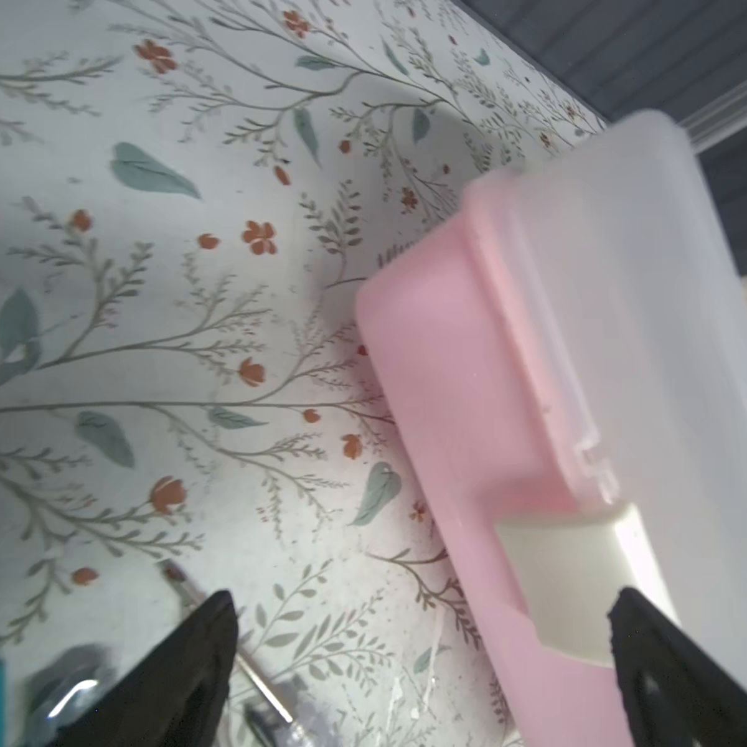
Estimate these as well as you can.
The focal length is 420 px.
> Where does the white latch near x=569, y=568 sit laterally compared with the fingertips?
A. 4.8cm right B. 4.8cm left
A
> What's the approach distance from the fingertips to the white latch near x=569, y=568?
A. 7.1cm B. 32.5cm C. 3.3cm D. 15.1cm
C
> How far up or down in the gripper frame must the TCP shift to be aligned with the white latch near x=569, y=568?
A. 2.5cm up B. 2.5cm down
B
